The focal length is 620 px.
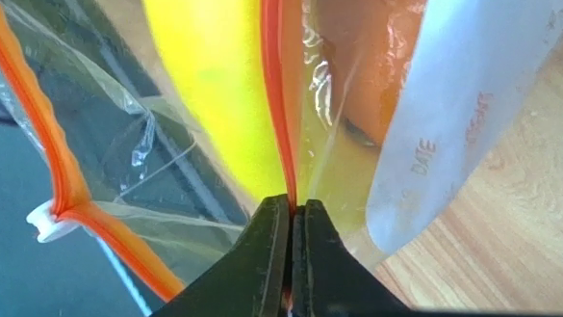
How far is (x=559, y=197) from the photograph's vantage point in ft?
0.973

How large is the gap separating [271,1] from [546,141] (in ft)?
0.685

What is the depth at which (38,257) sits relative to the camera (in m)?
0.641

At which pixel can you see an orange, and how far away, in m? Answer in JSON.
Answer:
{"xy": [375, 40], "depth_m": 0.138}

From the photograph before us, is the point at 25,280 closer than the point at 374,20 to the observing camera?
No

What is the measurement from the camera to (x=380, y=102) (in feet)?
0.472

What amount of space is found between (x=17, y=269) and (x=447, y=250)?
508mm

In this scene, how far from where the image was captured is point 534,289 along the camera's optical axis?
316mm

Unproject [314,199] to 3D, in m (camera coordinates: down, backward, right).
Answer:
(0.009, -0.142, 0.007)

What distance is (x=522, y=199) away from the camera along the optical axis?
0.309m

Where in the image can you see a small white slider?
(51,218)

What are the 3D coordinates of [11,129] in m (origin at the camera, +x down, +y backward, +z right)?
(-0.029, -0.613, -0.267)

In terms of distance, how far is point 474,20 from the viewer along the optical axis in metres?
0.126

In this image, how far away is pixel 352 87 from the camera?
0.142m

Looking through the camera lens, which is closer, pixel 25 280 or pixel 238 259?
pixel 238 259

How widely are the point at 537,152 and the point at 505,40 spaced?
180 millimetres

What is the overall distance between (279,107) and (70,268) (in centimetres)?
51.9

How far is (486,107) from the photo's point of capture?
0.146 meters

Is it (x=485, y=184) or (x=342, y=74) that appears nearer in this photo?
(x=342, y=74)
